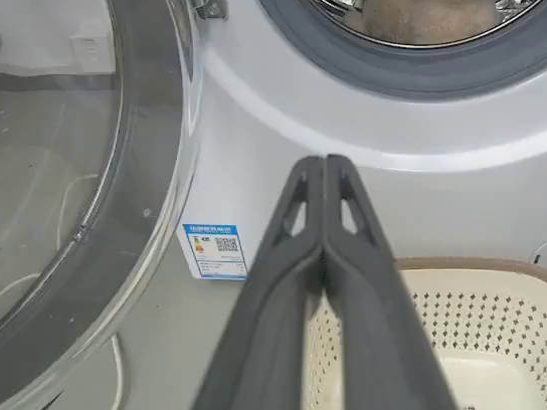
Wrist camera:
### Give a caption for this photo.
A gripper reaches down in front of an open front-loading washing machine, with a cream basket nearby.

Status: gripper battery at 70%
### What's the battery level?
The gripper battery is at 70%.

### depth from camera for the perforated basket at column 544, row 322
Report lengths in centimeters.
Approx. 51.5 cm.

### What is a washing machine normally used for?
It is normally used for washing clothes and other laundry.

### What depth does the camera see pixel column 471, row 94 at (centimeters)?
Approx. 45.4 cm.

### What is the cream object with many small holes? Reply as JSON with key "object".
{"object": "basket"}

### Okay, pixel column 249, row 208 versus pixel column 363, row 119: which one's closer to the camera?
Pixel column 363, row 119.

